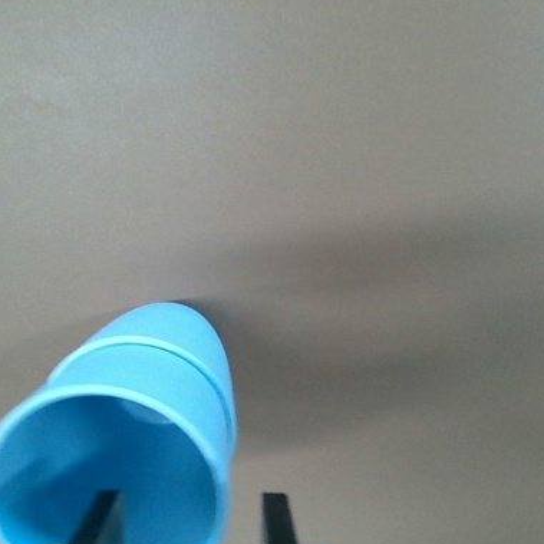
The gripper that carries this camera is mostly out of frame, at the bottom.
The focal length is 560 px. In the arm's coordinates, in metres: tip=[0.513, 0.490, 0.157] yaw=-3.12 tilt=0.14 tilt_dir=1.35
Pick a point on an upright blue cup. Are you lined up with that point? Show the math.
Upright blue cup: at (145, 437)
Where the gripper would land: (219, 356)
Gap right in the picture ≈ -0.034 m
Gap up in the picture ≈ -0.022 m
Picture right, in the arm's axes = (cos(yaw), sin(yaw)) = (cos(-3.12), sin(-3.12)) = (-1.000, -0.022)
Picture up, in the arm's axes = (-sin(yaw), cos(yaw)) = (0.022, -1.000)
Move = gap right × picture right + gap up × picture up = -0.034 × (-1.000, -0.022) + (-0.022) × (0.022, -1.000) = (0.034, 0.023) m
Goal = tip + move = (0.513, 0.490) + (0.034, 0.023) = (0.547, 0.513) m
Distance to move = √(0.034² + 0.023²) = 0.041 m
Lined up (within 0.02 m)? 0.041 ≥ 0.02, so no
